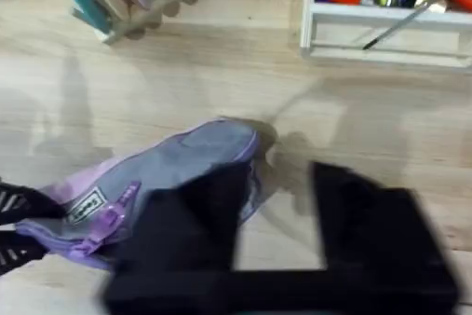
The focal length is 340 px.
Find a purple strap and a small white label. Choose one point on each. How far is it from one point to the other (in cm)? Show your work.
Purple strap: at (110, 217), depth ≈ 28.1 cm
Small white label: at (93, 201), depth ≈ 29.9 cm
Difference across the image ≈ 2.6 cm
Depth difference = 29.9 - 28.1 = 1.8 cm
Straight-line distance = sqrt(difference across the image^2 + depth difference^2) = sqrt(2.6^2 + 1.8^2) = 3.2 cm
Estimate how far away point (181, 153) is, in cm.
32.1
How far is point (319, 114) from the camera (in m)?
0.379
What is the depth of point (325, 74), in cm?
37.7
